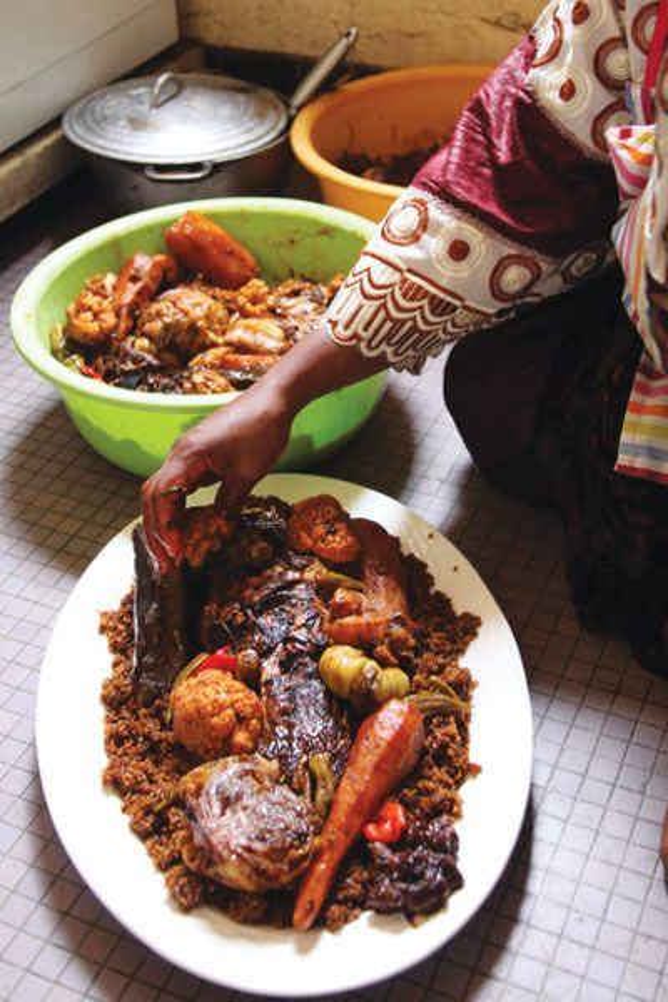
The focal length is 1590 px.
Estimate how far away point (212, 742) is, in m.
1.194
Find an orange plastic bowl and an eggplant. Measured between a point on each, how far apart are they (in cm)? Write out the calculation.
Orange plastic bowl: at (379, 127), depth ≈ 195.5 cm
Eggplant: at (161, 620), depth ≈ 127.1 cm
Gap across the image ≈ 58.9 cm
Depth gap = 195.5 - 127.1 = 68.4 cm
Total distance = √(gap across the image² + depth gap²) = √(58.9² + 68.4²) = 90.3 cm
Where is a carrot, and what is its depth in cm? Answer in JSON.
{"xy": [359, 795], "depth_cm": 116.3}
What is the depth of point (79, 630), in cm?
131.2
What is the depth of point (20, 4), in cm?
177.7
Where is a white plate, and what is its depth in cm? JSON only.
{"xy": [207, 926], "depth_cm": 113.1}
